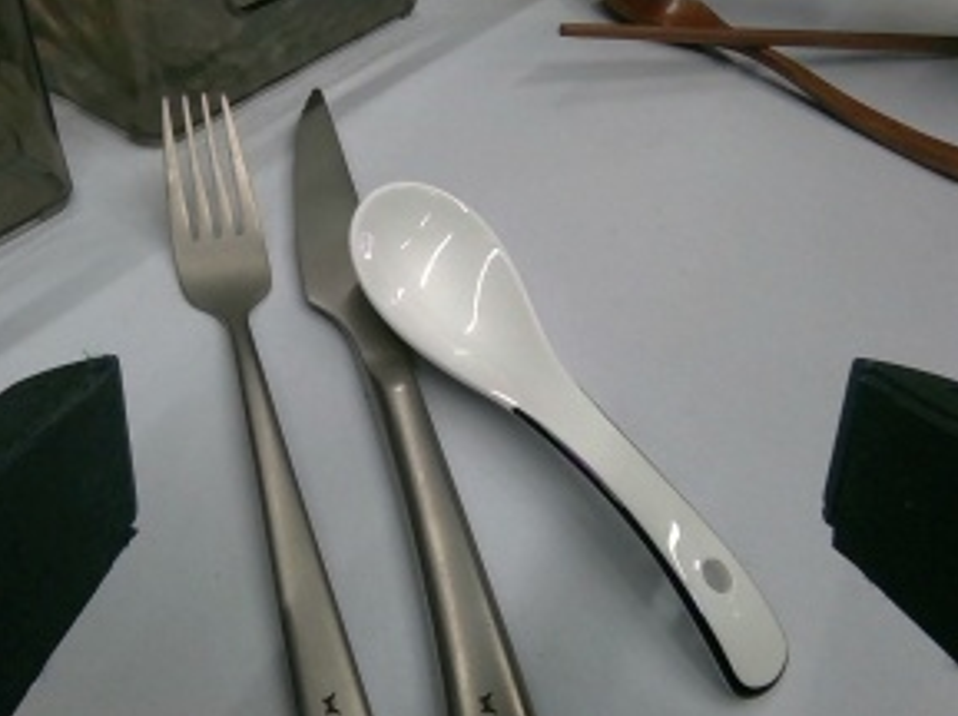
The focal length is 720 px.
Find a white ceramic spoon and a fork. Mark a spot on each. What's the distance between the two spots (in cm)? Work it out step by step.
White ceramic spoon: at (442, 283), depth ≈ 17.4 cm
Fork: at (217, 230), depth ≈ 19.6 cm
Gap in the image plane ≈ 6.3 cm
Depth gap = 19.6 − 17.4 = 2.2 cm
Distance = √(gap in the image plane² + depth gap²) = √(6.3² + 2.2²) = 6.7 cm
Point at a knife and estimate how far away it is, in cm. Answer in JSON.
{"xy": [485, 691], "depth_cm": 12.3}
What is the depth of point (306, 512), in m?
0.144
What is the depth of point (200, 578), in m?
0.136
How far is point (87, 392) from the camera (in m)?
0.072
